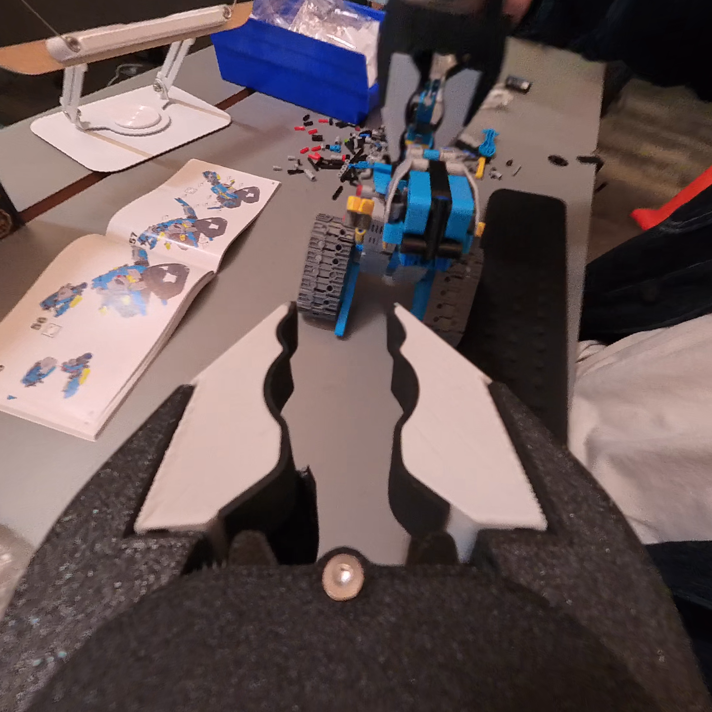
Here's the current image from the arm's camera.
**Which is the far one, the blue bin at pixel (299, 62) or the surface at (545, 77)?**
surface at (545, 77)

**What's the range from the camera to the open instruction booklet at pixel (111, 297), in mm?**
321

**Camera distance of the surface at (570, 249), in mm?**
477

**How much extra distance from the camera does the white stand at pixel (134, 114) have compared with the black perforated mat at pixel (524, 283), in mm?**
101

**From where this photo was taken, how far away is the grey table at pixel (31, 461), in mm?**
255

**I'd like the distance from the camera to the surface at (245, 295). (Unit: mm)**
363

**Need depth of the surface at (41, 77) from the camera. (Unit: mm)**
1706

